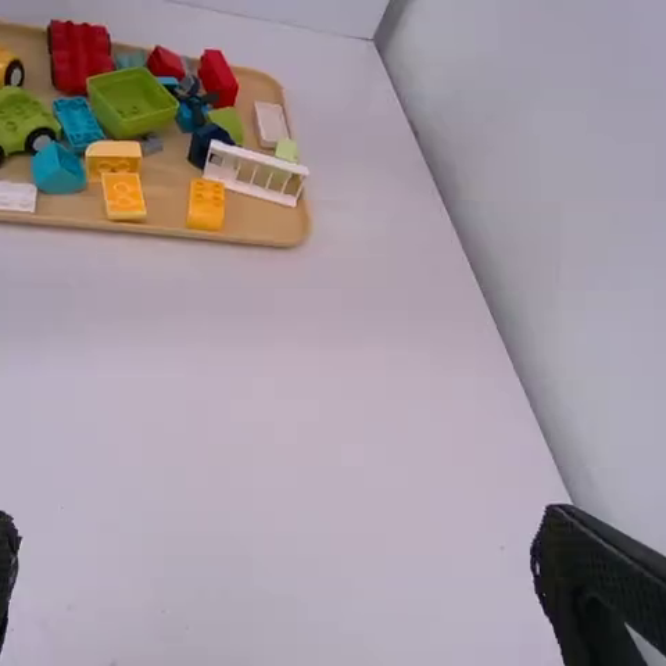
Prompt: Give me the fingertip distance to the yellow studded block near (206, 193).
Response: 43.8 cm

